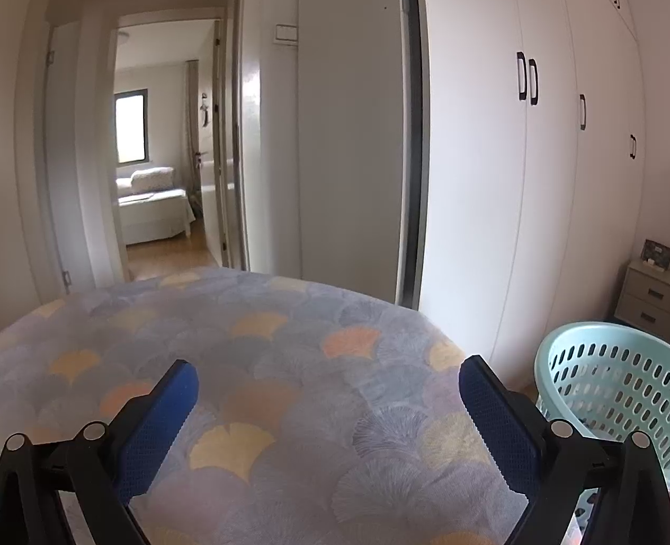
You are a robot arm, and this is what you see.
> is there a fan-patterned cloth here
Yep.
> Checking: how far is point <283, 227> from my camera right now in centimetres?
104.1
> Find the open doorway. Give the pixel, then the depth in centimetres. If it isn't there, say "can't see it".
<160, 159>, 409.7 centimetres
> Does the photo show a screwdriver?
Nope.
